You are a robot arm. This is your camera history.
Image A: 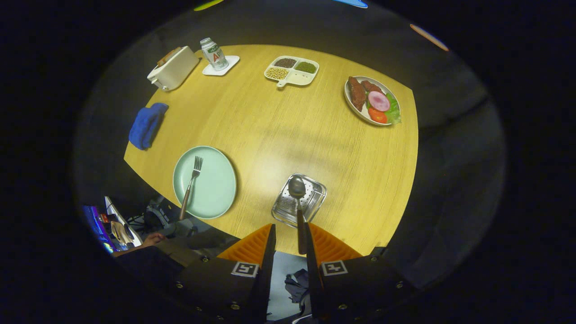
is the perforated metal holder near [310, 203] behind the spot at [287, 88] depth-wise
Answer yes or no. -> No
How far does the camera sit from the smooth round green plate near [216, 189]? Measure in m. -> 0.344
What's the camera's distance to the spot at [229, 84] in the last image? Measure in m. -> 0.397
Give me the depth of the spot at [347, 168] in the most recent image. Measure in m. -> 0.359
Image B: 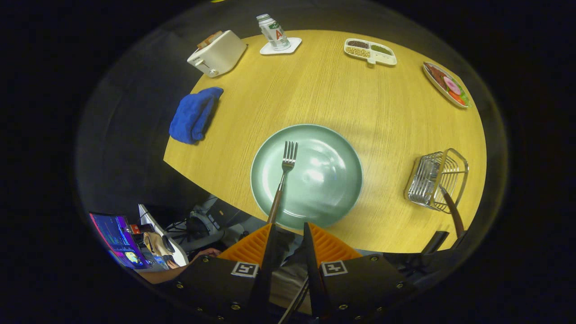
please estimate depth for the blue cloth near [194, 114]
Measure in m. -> 0.303
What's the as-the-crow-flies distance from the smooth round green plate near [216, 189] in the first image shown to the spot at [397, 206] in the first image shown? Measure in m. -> 0.513
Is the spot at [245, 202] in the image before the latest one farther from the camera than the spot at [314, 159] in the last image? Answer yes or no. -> Yes
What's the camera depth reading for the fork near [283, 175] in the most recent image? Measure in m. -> 0.280
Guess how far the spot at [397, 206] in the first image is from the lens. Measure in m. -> 0.340
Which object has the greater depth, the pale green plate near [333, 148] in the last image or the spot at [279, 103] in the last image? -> spot at [279, 103] in the last image
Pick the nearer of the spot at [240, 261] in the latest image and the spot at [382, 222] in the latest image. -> spot at [240, 261] in the latest image
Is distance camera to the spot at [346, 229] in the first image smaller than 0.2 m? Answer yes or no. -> No
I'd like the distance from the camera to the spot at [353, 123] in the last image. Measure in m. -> 0.270
